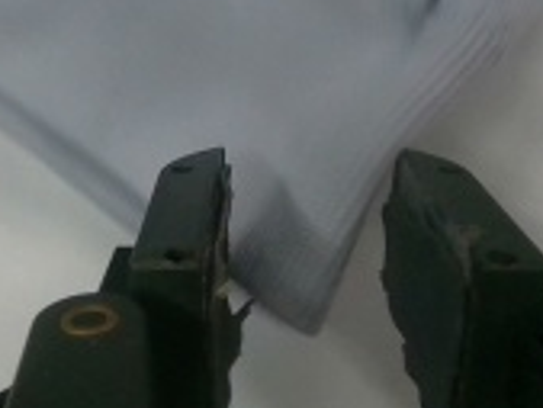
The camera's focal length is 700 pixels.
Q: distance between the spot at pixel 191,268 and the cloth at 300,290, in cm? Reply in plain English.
About 5.4 centimetres apart.
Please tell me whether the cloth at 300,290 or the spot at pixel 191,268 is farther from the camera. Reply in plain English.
I think the cloth at 300,290.
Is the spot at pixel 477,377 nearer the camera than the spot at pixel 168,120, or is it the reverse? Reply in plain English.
Should be the spot at pixel 477,377.
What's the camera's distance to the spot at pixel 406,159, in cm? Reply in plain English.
10.6 centimetres.
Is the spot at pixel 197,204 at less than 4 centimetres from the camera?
no
